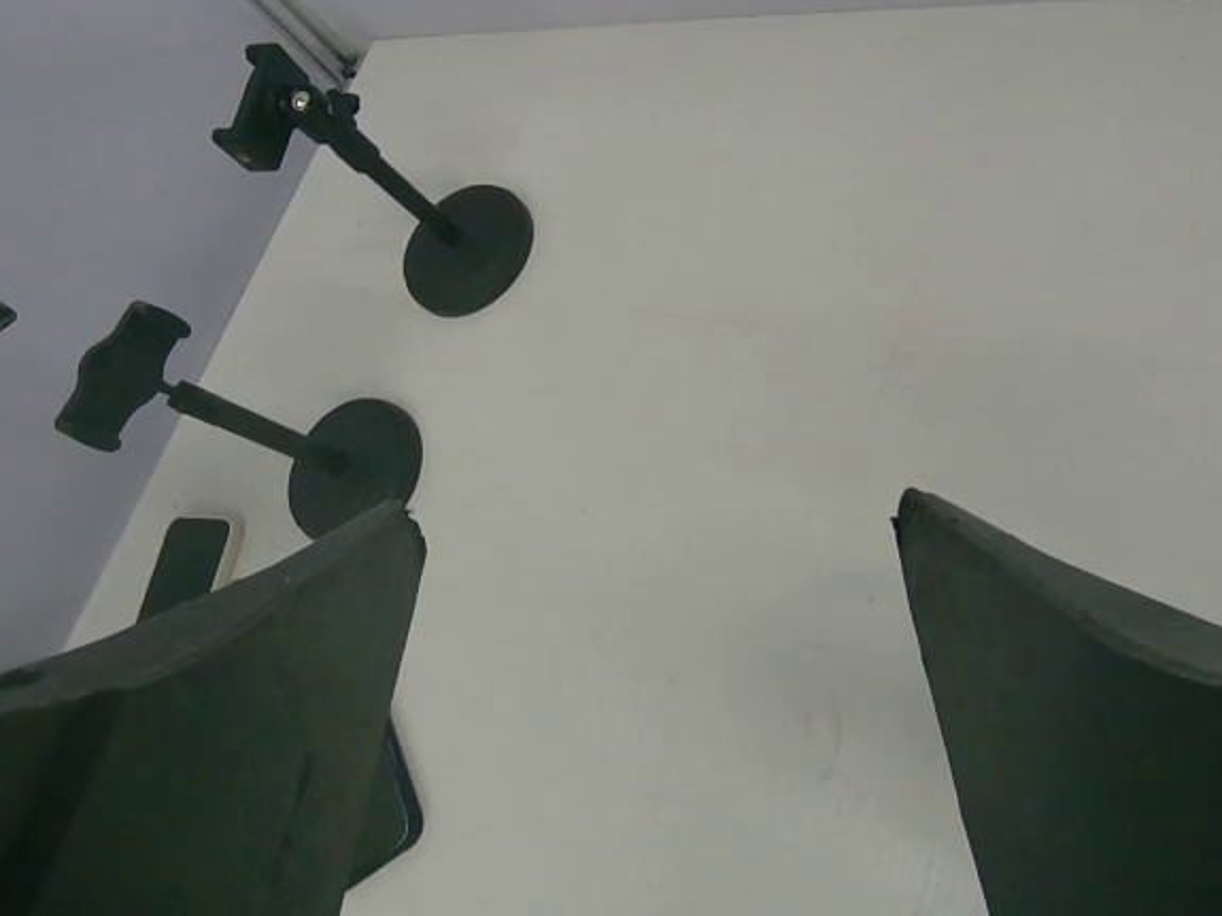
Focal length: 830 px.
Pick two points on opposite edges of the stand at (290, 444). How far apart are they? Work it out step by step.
Actual size ≈ 21.8 cm
Opposite edges: (83, 360), (412, 494)
Apparent size = √((412 − 83)² + (494 − 360)²) = 355 px
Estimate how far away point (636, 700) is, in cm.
46.3
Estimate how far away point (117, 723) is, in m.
0.068
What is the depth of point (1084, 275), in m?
0.454
